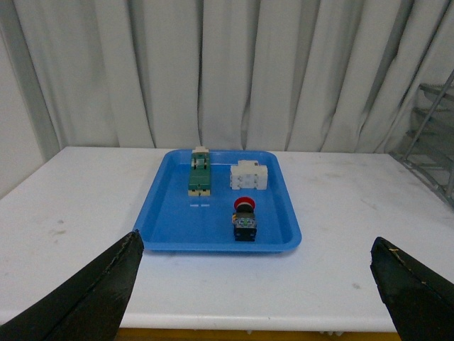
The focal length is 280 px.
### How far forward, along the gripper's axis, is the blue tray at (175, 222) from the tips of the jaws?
0.316 m

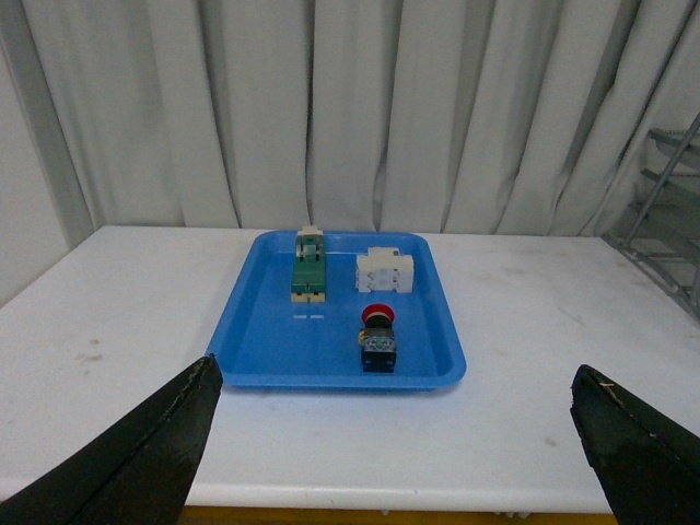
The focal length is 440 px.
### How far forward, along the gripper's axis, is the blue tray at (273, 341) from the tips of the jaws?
0.316 m

